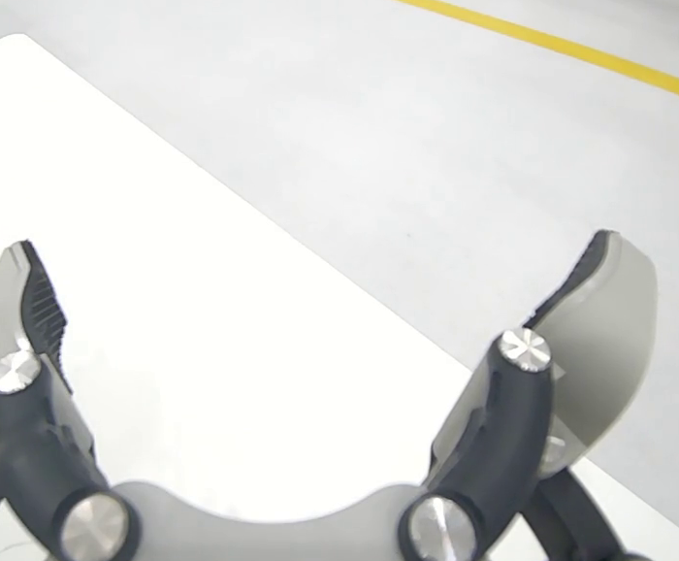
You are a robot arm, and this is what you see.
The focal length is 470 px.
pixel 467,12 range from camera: 1.72m
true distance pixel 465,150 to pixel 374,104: 0.34m
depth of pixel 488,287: 1.10m
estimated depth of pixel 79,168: 0.47m
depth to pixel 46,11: 1.80m
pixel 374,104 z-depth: 1.44m
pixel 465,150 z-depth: 1.33m
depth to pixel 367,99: 1.45m
